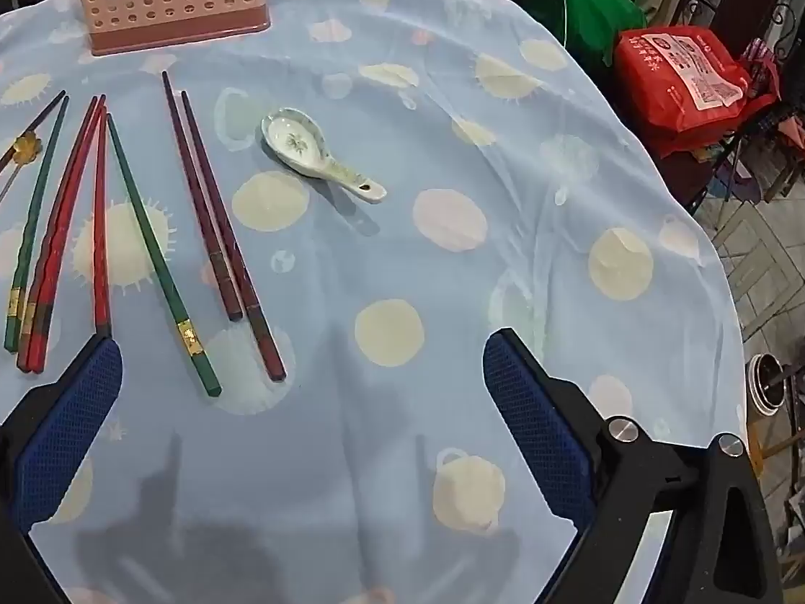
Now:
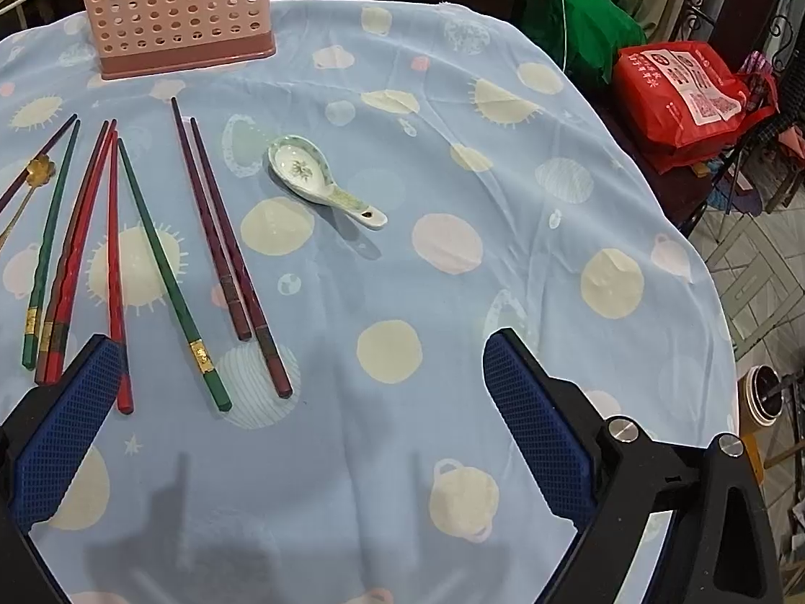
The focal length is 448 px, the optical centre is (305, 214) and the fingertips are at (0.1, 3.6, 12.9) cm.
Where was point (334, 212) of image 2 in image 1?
[330, 186]
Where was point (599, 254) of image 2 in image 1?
[607, 233]
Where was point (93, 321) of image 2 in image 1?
[77, 302]
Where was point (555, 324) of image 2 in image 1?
[562, 305]
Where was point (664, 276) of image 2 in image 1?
[674, 258]
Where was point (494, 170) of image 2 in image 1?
[498, 145]
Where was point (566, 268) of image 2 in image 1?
[573, 247]
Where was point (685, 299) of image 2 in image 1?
[694, 282]
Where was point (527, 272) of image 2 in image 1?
[532, 251]
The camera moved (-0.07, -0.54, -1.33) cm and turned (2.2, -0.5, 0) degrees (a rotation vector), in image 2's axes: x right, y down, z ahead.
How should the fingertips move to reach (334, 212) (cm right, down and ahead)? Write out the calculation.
Same point in image 1: (330, 186)
Lens distortion: small
Corrected for the turn = (330, 186) rotated by (-2.2, 0.5, 0) degrees = (334, 203)
Disparity in y = 203 - 212 = -9 px, too small to triangulate
Depth by eye ≈ 29.0 cm
Right of the camera = (x - centre x) × depth / focal length = (334 - 305) × 29.0 / 448 = 1.9 cm
Down from the camera = (y - centre y) × depth / focal length = (212 - 214) × 29.0 / 448 = -0.1 cm
Offset = (right, down, depth) - fingertips = (1.9, -0.1, 29.0) - (0.1, 3.6, 12.9) = (1.8, -3.7, 16.1) cm
Is that point where the fingertips would close? no
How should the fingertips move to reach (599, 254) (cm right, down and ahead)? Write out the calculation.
Same point in image 1: (607, 233)
Lens distortion: too large to triangulate
Depth by eye ≈ 24.5 cm
Right of the camera ≈ 19.1 cm
Down from the camera ≈ 2.6 cm
Offset = (right, down, depth) - fingertips = (19.1, 2.6, 24.5) - (0.1, 3.6, 12.9) = (19.0, -1.0, 11.6) cm
Is that point where the fingertips would close? no
